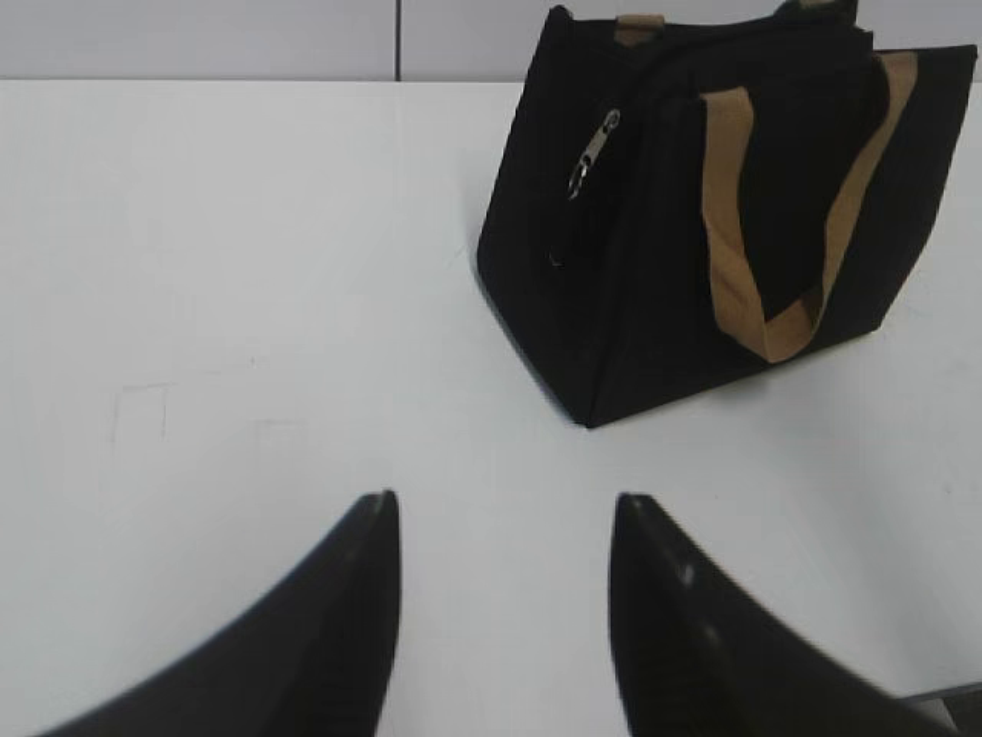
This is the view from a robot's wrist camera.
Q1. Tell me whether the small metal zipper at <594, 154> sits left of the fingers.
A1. no

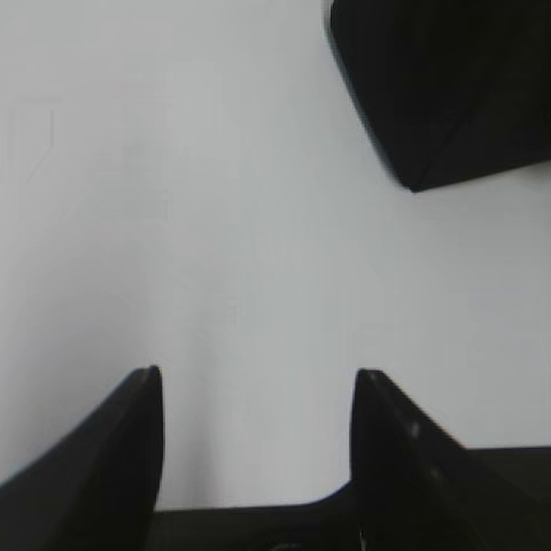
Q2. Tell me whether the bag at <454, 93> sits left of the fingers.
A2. no

